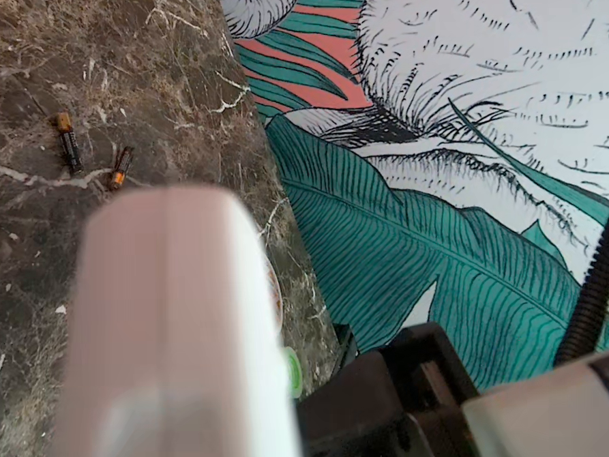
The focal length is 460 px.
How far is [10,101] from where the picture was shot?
0.27 meters

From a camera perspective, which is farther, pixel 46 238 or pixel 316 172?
pixel 316 172

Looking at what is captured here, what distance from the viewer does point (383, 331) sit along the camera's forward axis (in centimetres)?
84.4

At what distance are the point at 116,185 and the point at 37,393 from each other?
6.14 inches

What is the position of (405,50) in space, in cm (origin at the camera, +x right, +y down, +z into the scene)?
(15.2, -26.2, 73.2)

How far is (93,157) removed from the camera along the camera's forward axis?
0.34 meters

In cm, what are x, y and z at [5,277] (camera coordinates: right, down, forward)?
(-17.5, 2.9, 24.7)

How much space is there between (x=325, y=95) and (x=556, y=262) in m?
0.40

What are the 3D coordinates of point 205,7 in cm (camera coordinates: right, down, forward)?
(-14.7, -30.8, 63.5)

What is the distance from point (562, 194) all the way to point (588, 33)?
20.6 cm

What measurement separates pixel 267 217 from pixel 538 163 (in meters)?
0.39

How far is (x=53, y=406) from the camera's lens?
0.27 meters

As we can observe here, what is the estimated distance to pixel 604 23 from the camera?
0.67 m

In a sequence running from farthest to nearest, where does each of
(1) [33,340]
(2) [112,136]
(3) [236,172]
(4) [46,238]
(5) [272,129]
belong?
(5) [272,129]
(3) [236,172]
(2) [112,136]
(4) [46,238]
(1) [33,340]

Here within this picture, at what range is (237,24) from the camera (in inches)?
30.68

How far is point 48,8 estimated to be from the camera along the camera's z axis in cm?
32.3

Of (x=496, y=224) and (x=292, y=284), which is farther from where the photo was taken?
(x=496, y=224)

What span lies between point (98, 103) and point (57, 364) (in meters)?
0.20

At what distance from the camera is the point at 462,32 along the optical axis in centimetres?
70.7

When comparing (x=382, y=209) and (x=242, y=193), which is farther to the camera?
(x=382, y=209)

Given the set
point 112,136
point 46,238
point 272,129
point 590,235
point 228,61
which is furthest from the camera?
point 272,129

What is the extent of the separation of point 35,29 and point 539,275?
0.73 meters

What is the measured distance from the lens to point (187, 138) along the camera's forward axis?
0.49m
